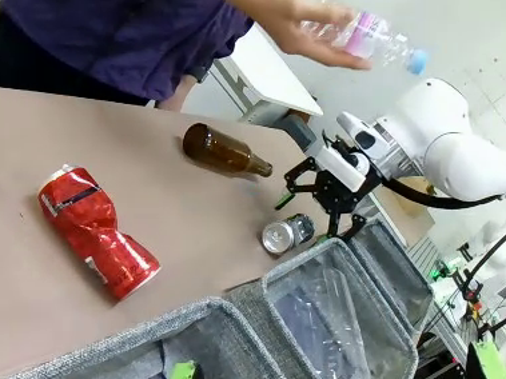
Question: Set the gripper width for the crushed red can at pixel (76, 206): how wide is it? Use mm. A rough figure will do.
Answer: about 48 millimeters

